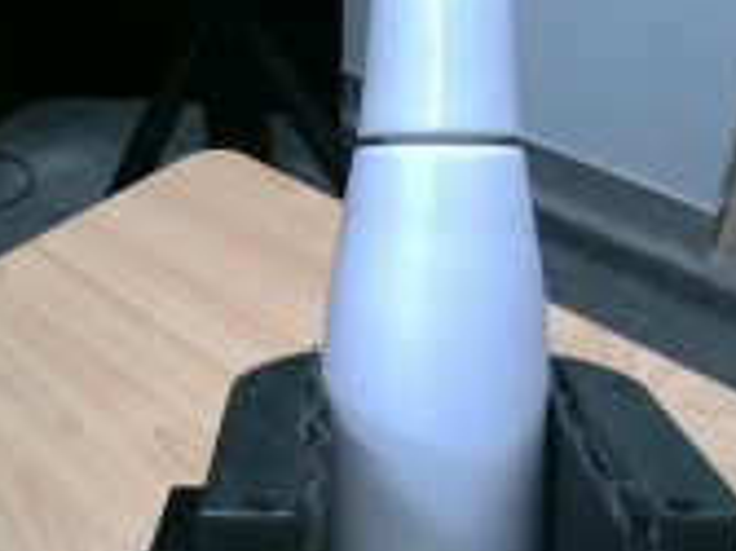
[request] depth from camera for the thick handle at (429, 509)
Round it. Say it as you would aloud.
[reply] Nine centimetres.
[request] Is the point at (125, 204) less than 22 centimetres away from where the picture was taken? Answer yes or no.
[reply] No.
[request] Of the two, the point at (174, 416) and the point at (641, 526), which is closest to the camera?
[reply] The point at (641, 526).
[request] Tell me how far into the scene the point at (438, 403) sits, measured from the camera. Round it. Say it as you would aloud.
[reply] Nine centimetres.
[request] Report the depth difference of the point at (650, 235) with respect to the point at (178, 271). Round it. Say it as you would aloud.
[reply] Ninety-eight centimetres.
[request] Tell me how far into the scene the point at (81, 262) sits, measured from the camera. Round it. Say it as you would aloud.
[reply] Forty-nine centimetres.
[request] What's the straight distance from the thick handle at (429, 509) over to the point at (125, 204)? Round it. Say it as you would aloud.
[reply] Forty-seven centimetres.
